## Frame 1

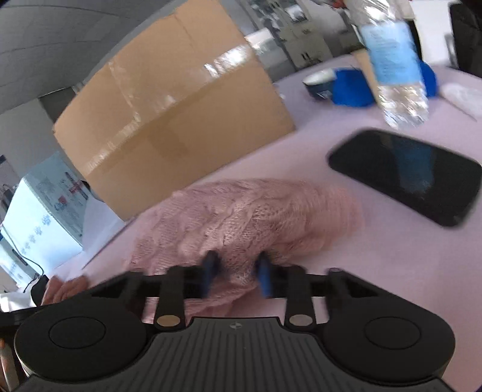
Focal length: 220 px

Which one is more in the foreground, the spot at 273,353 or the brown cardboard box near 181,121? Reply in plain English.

That would be the spot at 273,353.

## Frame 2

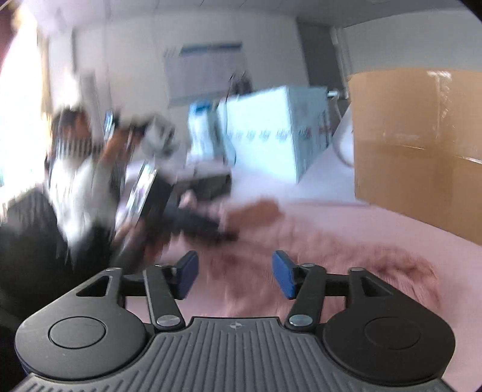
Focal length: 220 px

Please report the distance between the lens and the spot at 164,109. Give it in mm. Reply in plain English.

I'd say 2572 mm.

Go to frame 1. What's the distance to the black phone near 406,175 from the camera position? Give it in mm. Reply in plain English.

Looks like 150 mm.

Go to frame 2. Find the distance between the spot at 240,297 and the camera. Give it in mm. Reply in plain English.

The spot at 240,297 sits about 272 mm away.

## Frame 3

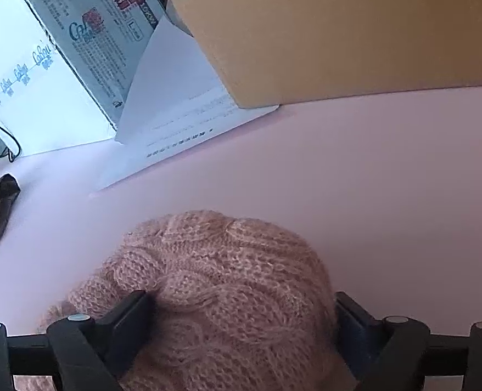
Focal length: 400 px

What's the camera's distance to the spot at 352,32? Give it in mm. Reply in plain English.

249 mm or so.

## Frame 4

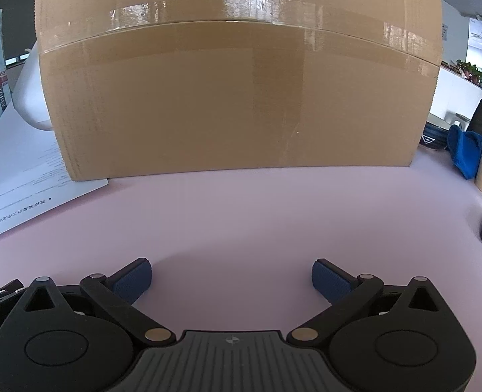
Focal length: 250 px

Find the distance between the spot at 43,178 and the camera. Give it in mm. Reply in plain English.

Looks like 231 mm.

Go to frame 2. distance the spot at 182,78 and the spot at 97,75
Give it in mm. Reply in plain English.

Around 1147 mm, point to point.

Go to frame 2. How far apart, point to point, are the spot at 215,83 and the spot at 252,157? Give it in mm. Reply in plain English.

They're about 2411 mm apart.

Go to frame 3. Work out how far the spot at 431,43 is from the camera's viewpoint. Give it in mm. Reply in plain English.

I'd estimate 224 mm.

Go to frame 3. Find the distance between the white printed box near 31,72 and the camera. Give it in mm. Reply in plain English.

Approximately 486 mm.

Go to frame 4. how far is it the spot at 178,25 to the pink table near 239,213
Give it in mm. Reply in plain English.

approx 155 mm

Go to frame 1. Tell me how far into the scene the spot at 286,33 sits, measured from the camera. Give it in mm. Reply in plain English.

That's 2560 mm.

